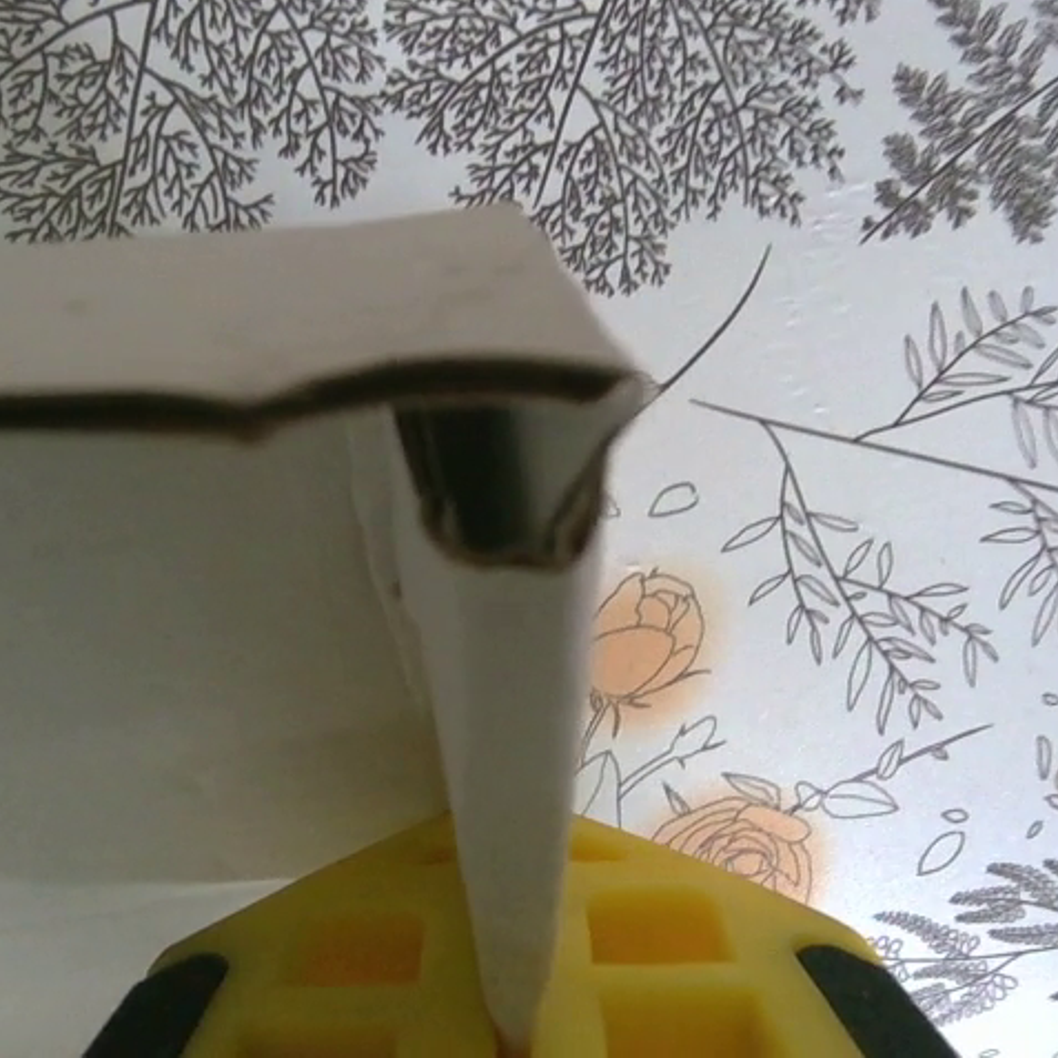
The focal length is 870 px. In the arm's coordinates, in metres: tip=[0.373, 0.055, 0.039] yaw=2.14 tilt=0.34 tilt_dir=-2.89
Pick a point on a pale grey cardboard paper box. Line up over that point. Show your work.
Pale grey cardboard paper box: at (129, 659)
Where the gripper would land: (485, 761)
Offset right in the image: about -0.044 m
Offset up in the image: about 0.019 m
Image right, in the arm's axes = (cos(yaw), sin(yaw)) = (cos(2.14), sin(2.14)) = (-0.539, 0.842)
Image up, in the arm's axes = (-sin(yaw), cos(yaw)) = (-0.842, -0.539)
Move = offset right * image right + offset up * image up = -0.044 * (-0.539, 0.842) + 0.019 * (-0.842, -0.539) = (0.008, -0.047) m
Goal = tip + move = (0.373, 0.055) + (0.008, -0.047) = (0.381, 0.008) m
Length of the move = sqrt(0.008^2 + (-0.047)^2) = 0.048 m
Already lined up (within 0.02 m)? 0.048 >= 0.02, so no
